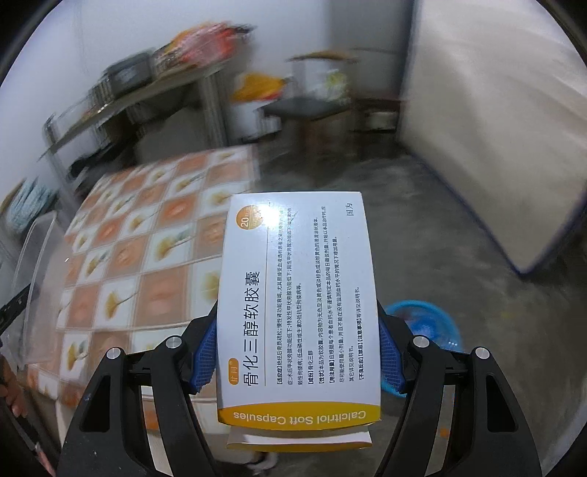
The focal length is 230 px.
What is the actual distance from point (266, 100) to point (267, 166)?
2.279 ft

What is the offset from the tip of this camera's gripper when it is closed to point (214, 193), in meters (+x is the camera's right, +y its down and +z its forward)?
(-0.163, -0.128, 0.275)

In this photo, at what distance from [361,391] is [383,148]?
1734mm

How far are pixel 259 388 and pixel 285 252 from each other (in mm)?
63

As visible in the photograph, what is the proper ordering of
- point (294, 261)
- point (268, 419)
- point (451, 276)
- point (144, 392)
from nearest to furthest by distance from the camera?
point (268, 419) → point (294, 261) → point (144, 392) → point (451, 276)

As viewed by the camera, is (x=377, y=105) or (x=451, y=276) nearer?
(x=451, y=276)

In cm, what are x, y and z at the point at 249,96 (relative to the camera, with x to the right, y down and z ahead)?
(-41.8, -120.8, 157.4)

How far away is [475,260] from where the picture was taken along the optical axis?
32.49 inches

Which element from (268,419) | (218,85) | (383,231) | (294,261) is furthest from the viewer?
(218,85)

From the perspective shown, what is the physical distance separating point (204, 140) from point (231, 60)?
1.014 meters

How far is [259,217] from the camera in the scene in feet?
0.377

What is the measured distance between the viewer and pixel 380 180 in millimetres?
1225

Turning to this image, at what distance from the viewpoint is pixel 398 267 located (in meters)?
0.834

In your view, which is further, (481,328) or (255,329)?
(481,328)

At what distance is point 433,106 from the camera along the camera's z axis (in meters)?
1.087

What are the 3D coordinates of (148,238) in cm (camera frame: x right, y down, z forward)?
(-26.8, -0.5, 33.8)

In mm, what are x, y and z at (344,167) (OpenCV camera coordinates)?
(278, -461, 1330)

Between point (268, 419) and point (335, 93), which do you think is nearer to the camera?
point (268, 419)

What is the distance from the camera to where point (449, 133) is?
1031mm

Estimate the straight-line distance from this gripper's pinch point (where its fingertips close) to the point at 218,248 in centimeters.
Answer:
21.8

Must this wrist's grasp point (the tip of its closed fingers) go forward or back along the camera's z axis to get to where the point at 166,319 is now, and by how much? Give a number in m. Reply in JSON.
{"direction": "forward", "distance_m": 0.109}

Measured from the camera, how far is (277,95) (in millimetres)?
1561

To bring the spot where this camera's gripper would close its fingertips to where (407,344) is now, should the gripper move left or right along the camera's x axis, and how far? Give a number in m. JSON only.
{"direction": "right", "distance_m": 0.041}

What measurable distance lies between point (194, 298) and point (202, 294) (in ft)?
0.040

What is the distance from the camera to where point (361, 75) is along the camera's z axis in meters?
1.342

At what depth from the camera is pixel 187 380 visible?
0.199 ft

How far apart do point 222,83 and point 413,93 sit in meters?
1.556
